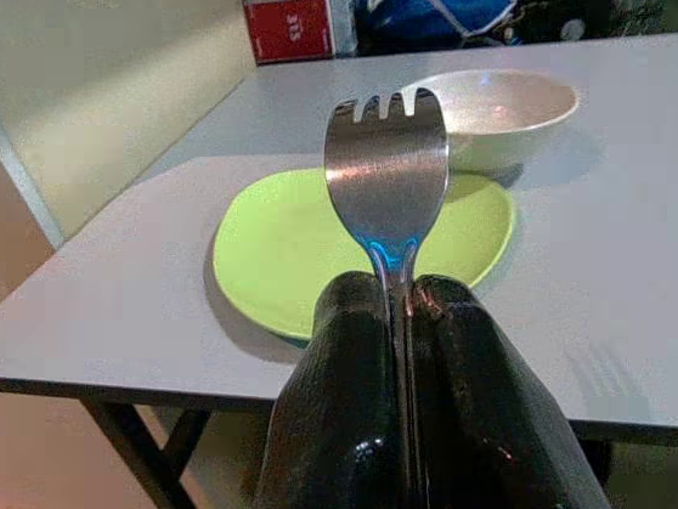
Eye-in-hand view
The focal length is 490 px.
From the camera, how far is the metal fork at pixel (386, 170)? [cm] A rough figure will do. Somewhere near 11 centimeters.
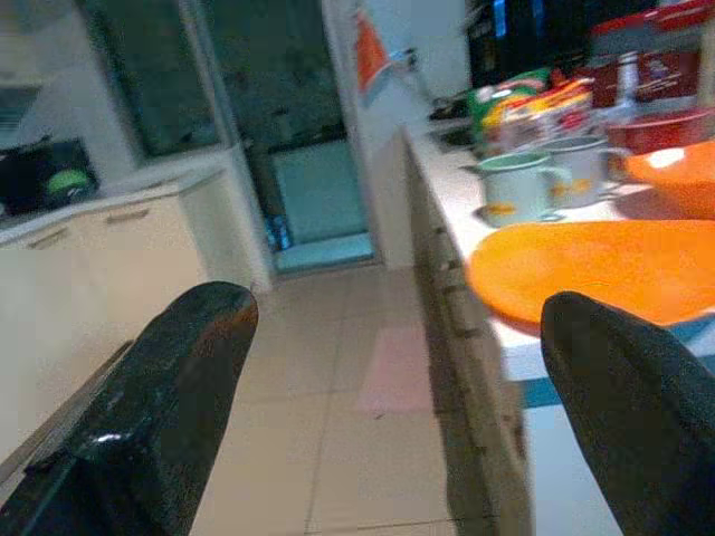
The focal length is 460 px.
From the camera, how far is the plate at pixel (598, 274)? [cm] A rough figure will do. Somewhere near 41 centimeters.
